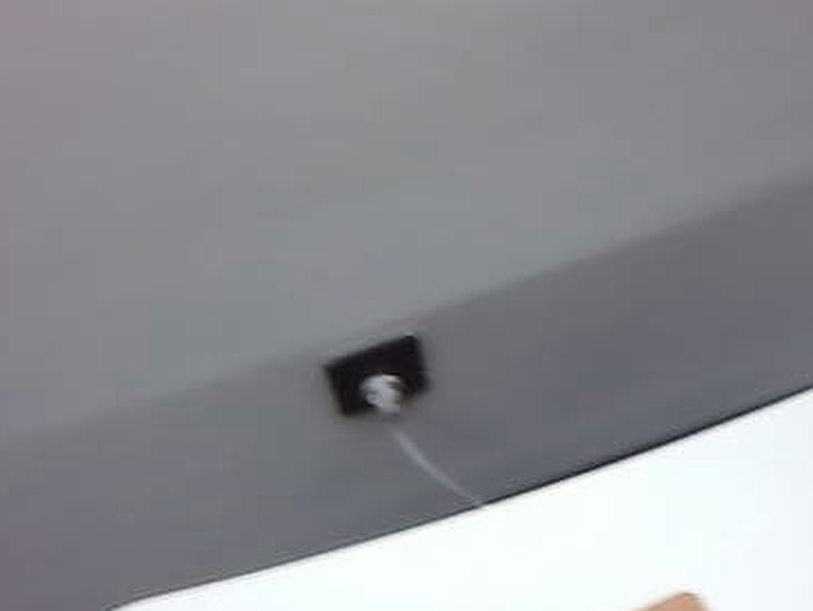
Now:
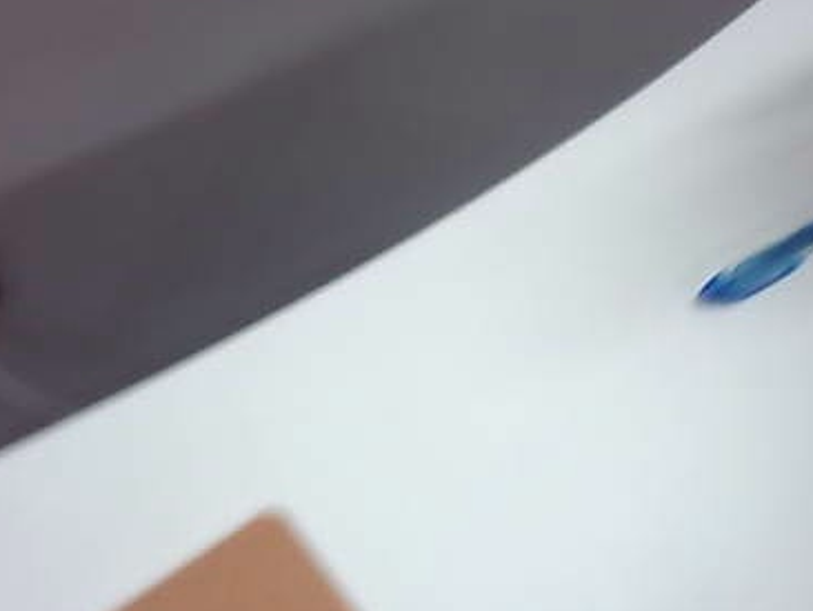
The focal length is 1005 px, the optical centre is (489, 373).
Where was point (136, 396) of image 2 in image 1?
[588, 480]
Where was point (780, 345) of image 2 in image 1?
out of view
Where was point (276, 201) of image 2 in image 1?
[661, 335]
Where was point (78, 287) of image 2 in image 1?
[486, 389]
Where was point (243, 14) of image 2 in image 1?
[668, 176]
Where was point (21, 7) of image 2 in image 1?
[501, 163]
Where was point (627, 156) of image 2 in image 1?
out of view
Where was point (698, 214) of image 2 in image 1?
out of view
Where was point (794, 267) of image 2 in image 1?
out of view
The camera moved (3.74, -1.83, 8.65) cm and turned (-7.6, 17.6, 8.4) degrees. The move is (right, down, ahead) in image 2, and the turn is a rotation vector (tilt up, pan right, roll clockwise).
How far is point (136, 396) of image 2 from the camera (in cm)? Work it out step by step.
Same point in image 1: (588, 480)
Lens distortion: small
Without the rotation = (588, 480) rotated by (7.6, -17.6, -8.4) degrees = (282, 354)
Disparity in x = 282 - 136 = 146 px
Pixels from centre = 282 - 489 = -207 px
Depth = (focal length * move right - pixels from centre * move ahead) / disparity = (1005 * 3.74 - (-207) * 8.65) / 146 = (3758.7 - (-1790.55)) / 146 = 5549.25 / 146 = 38.0 cm
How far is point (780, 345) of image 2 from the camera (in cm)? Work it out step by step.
Same point in image 1: out of view, so can't triangulate
Depth ~ 42.6 cm
